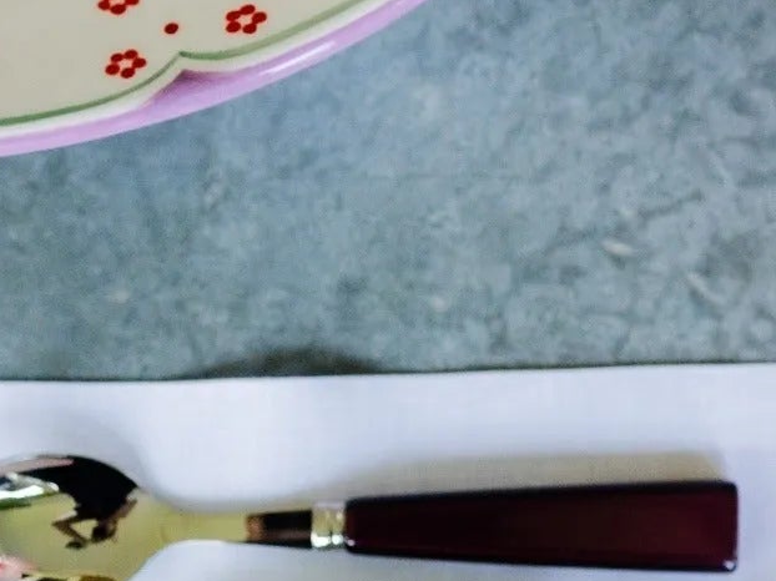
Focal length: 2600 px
<question>how wide would u say the dark red spoon handle at pixel (538,525) is
Reply in plain English.</question>
<answer>I'd put it at 1.4cm.</answer>
<question>Find the distance between the dark red spoon handle at pixel (538,525) and the camera. Reply in plain English.</question>
<answer>Approximately 46.2cm.</answer>
<question>How long is the dark red spoon handle at pixel (538,525), measured along its longest visible side? Reply in plain English.</question>
<answer>I make the dark red spoon handle at pixel (538,525) about 8.6cm.</answer>
<question>How far are the silver spoon at pixel (130,528) and the dark red spoon handle at pixel (538,525) from each other? Reply in plain English.</question>
<answer>Roughly 7.2cm.</answer>
